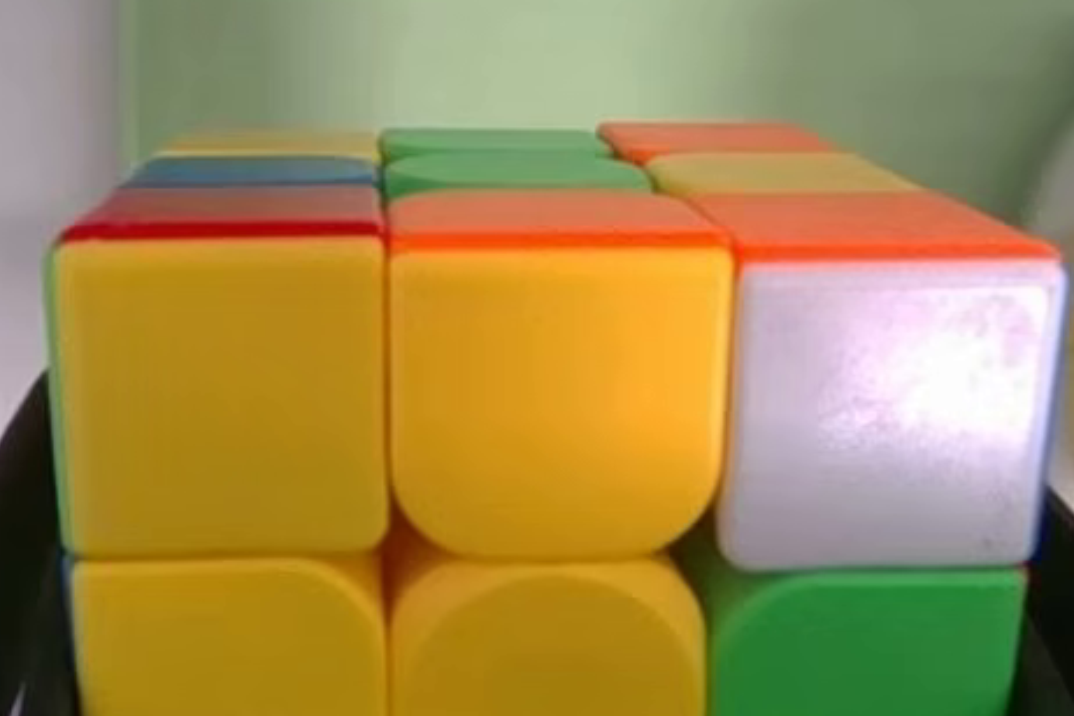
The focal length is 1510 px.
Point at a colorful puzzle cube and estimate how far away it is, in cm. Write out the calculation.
Location: (547, 661)
Edge pixels: (389, 702), (705, 702)
Span in the image = 705 − 389 = 316 px
Physical span ≈ 2.1 cm
Depth = focal length × physical span / span in the image = 1510 × 2.1 / 316 = 10.0 cm
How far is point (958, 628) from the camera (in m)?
0.098
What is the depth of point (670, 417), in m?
0.095
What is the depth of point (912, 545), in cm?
9.7
